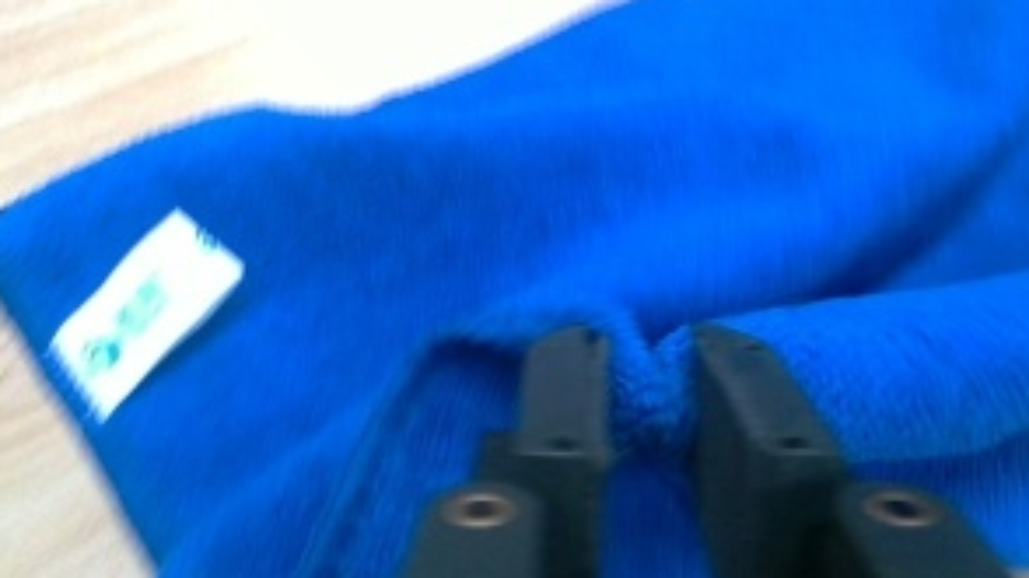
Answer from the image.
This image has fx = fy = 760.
the depth at the white label at [145, 306]? A rough figure will do.
about 5 inches

